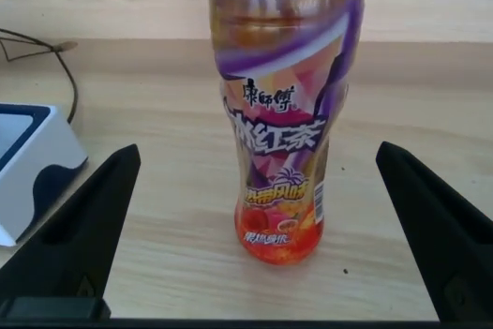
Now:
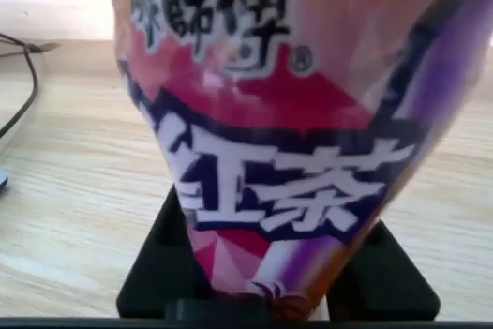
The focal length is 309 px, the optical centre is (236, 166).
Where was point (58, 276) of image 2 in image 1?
[149, 216]
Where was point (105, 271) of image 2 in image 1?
[181, 210]
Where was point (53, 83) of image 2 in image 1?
[88, 80]
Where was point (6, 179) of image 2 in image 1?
[87, 156]
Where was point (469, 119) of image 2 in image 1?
[415, 101]
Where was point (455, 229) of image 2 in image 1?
hidden
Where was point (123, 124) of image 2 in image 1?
[161, 112]
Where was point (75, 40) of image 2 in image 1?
[91, 40]
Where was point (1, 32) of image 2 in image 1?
[16, 32]
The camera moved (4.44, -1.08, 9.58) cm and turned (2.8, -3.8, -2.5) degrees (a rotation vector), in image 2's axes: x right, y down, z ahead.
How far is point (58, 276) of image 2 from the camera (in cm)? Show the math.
Same point in image 1: (149, 216)
Lens distortion: small
With the camera's turn undone = (149, 216) rotated by (-2.8, 3.8, 2.5) degrees = (168, 227)
Disparity in x = 168 - 58 = 110 px
Pixels from centre = 168 - 236 = -68 px
Depth = (focal length · move right - pixels from centre · move ahead) / disparity = (309 · 4.44 - (-68) · 9.58) / 110 = (1371.96 - (-651.44)) / 110 = 2023.4 / 110 = 18.4 cm
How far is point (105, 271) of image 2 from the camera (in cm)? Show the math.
Same point in image 1: (181, 210)
Lens distortion: small
With the camera's turn undone = (181, 210) rotated by (-2.8, 3.8, 2.5) degrees = (199, 223)
Disparity in x = 199 - 105 = 94 px
Pixels from centre = 199 - 236 = -37 px
Depth = (focal length · move right - pixels from centre · move ahead) / disparity = (309 · 4.44 - (-37) · 9.58) / 94 = (1371.96 - (-354.46)) / 94 = 1726.42 / 94 = 18.4 cm
